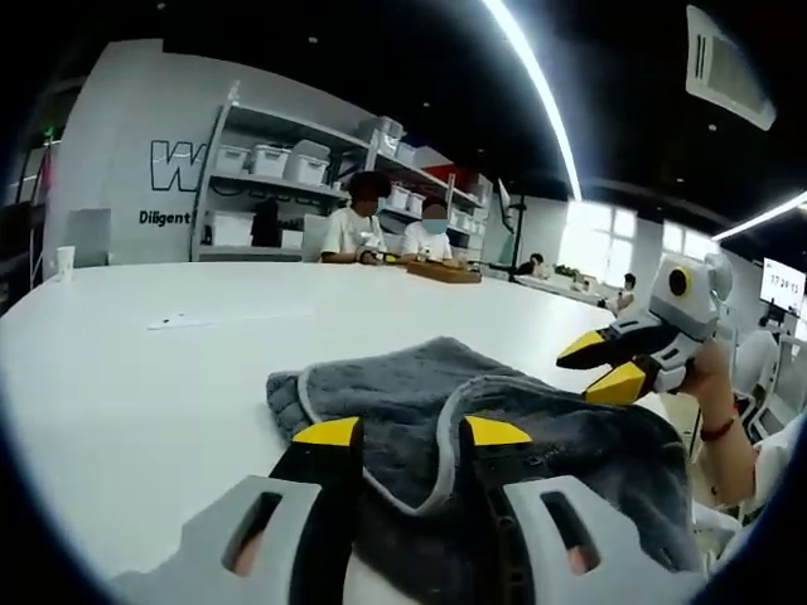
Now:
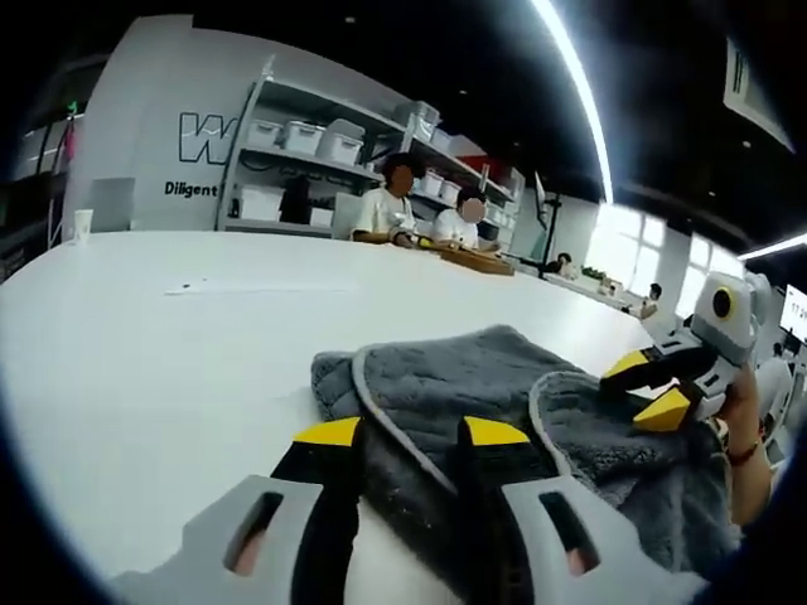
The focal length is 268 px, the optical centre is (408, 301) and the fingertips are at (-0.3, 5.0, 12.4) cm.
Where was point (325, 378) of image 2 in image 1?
[276, 393]
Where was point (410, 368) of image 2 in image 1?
[348, 382]
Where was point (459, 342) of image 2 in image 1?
[398, 356]
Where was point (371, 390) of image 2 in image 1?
[311, 401]
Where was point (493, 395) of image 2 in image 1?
[419, 400]
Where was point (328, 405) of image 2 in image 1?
[277, 414]
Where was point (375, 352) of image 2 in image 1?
[317, 370]
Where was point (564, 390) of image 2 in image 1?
[488, 392]
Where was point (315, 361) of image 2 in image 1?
[269, 379]
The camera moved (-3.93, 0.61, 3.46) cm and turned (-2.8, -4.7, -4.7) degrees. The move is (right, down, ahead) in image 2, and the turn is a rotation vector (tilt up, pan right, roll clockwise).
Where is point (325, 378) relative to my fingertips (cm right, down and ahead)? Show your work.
Match in image 1: (276, 393)
Lens distortion: too large to triangulate
Estimated depth ≈ 15.1 cm
Right of the camera ≈ -4.9 cm
Down from the camera ≈ 4.6 cm
From the fingertips = (right, down, depth) - fingertips = (-4.9, 4.6, 15.1) - (-0.3, 5.0, 12.4) = (-4.6, -0.4, 2.7) cm
If I closed now, would that point be between the fingertips? no
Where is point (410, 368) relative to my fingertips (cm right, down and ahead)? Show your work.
Match in image 1: (348, 382)
Lens distortion: too large to triangulate
Estimated depth ≈ 18.3 cm
Right of the camera = (x - centre x) * depth / focal length = (410 - 408) * 18.3 / 268 = 0.1 cm
Down from the camera = (y - centre y) * depth / focal length = (368 - 301) * 18.3 / 268 = 4.6 cm
From the fingertips = (right, down, depth) - fingertips = (0.1, 4.6, 18.3) - (-0.3, 5.0, 12.4) = (0.4, -0.4, 5.9) cm
If I closed now, would that point be between the fingertips? no
